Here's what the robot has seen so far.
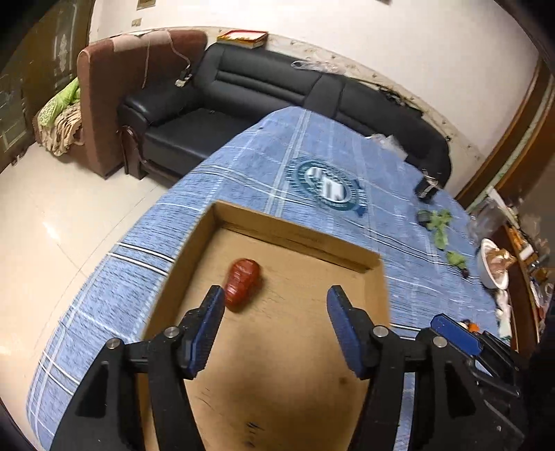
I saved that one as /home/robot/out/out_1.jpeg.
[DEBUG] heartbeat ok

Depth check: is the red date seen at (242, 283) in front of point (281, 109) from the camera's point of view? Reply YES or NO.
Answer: YES
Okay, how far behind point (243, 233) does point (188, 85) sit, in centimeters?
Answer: ~84.0 centimeters
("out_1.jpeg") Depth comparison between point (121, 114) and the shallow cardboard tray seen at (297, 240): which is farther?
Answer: point (121, 114)
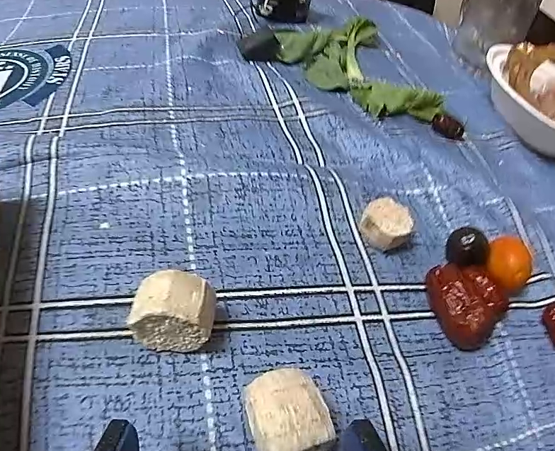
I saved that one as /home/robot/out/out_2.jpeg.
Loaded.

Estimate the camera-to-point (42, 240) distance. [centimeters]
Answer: ~18.6 centimeters
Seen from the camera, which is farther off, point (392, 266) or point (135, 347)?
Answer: point (392, 266)
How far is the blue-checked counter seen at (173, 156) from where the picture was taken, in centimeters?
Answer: ~22.9 centimeters
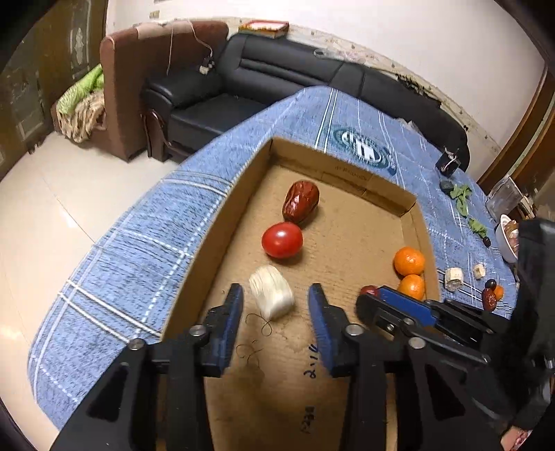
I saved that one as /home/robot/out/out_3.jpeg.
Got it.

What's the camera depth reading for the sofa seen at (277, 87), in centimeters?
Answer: ~108.9 centimeters
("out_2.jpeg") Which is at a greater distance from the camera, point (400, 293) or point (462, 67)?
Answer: point (462, 67)
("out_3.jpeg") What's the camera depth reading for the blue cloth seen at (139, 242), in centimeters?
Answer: ~14.9 centimeters
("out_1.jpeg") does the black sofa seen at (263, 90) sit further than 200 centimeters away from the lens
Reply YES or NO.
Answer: NO
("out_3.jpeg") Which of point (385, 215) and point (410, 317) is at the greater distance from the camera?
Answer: point (385, 215)
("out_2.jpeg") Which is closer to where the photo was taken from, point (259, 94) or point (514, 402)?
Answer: point (514, 402)
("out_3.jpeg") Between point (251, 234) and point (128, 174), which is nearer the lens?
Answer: point (251, 234)
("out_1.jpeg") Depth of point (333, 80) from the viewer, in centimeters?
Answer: ~98.8 centimeters
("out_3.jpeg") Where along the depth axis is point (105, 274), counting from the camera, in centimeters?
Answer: ~12.6 centimeters
